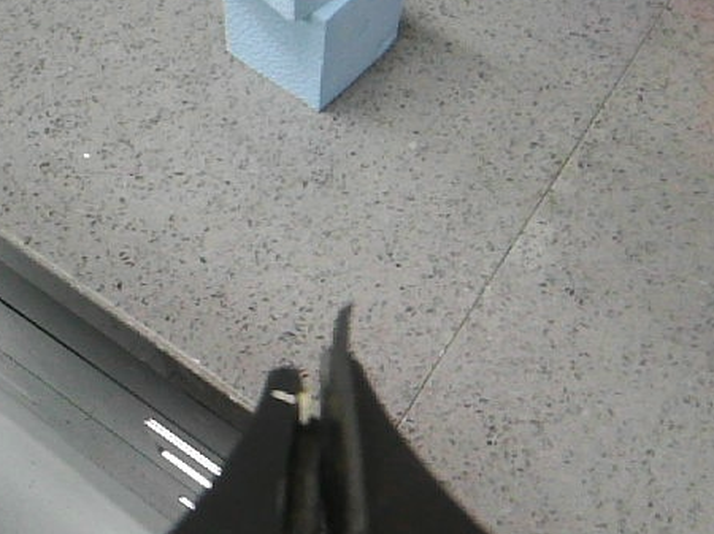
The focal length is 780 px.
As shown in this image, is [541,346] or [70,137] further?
[70,137]

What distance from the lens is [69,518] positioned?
3.542 feet

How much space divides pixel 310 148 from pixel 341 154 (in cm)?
1.5

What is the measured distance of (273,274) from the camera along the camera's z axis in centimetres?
32.0

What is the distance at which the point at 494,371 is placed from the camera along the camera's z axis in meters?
0.31

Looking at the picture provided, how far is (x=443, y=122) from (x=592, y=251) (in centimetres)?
8.9

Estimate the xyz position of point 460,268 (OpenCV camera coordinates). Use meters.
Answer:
(0.043, 0.000, 0.330)

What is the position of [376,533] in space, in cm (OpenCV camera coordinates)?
(0.2, 2.4, 7.4)

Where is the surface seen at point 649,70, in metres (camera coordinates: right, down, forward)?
(0.145, -0.098, 0.395)

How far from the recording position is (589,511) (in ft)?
0.95

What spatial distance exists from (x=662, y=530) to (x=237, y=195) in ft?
0.67

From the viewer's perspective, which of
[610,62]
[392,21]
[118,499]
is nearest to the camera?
[392,21]

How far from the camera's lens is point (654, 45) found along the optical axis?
0.40 m

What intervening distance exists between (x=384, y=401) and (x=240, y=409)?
55mm

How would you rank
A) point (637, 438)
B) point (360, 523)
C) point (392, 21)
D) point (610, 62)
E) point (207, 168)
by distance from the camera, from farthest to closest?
point (610, 62) > point (392, 21) > point (207, 168) > point (637, 438) > point (360, 523)

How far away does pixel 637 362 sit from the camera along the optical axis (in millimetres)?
319

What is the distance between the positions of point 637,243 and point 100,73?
0.837 feet

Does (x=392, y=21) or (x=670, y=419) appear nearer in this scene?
(x=670, y=419)

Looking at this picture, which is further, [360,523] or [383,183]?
[383,183]

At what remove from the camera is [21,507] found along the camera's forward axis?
3.543 feet

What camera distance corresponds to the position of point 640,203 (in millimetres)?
356

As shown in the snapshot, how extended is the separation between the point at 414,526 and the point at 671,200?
318 mm

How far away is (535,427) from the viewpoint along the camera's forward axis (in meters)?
0.30
